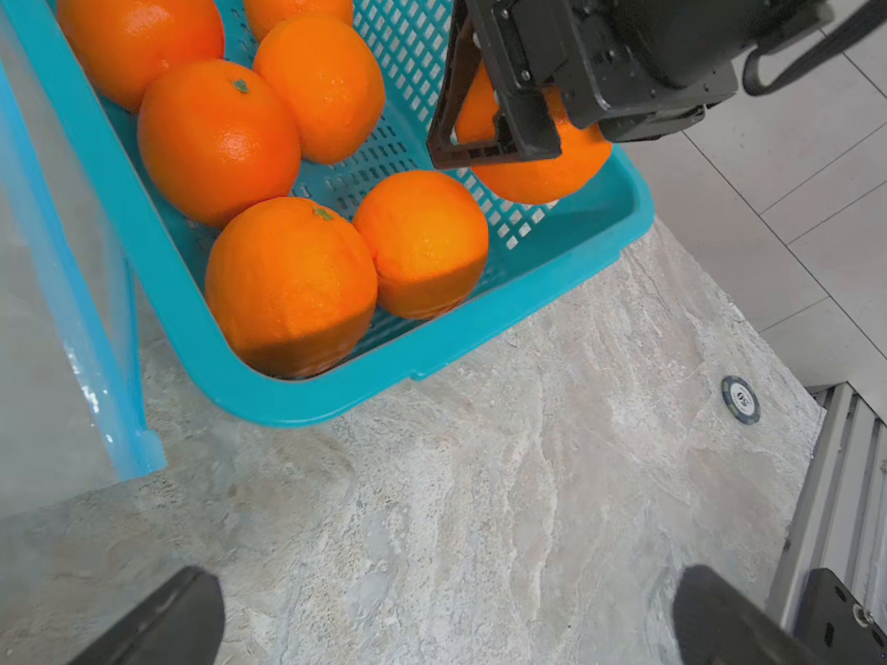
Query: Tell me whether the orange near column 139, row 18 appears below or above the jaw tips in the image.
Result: Above
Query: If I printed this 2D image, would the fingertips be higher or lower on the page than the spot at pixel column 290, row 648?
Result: Higher
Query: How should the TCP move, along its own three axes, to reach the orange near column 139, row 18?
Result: Left: 15.7 centimeters, up: 9.6 centimeters, forward: 21.0 centimeters
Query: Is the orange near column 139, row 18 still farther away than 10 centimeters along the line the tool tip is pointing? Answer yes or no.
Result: Yes
